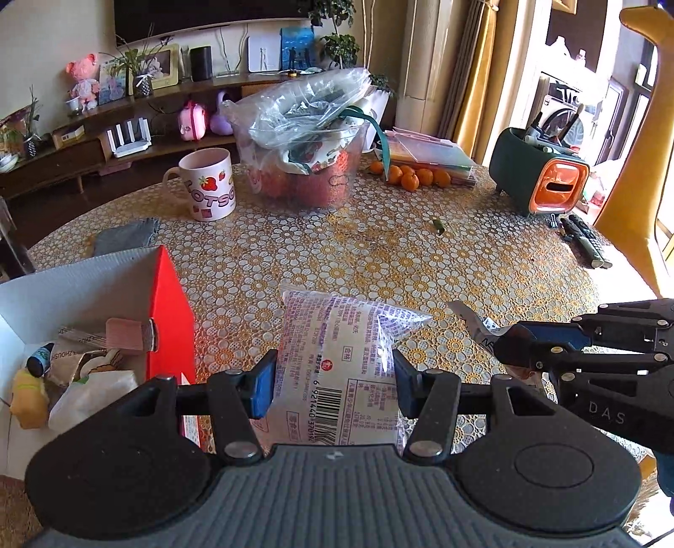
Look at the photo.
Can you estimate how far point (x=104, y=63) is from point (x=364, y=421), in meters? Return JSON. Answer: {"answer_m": 2.191}
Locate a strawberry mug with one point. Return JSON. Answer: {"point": [207, 186]}
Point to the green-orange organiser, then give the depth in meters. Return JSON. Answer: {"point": [544, 173], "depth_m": 0.452}
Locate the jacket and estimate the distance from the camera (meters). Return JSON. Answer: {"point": null, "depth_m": null}
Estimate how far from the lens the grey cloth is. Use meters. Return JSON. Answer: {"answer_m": 0.418}
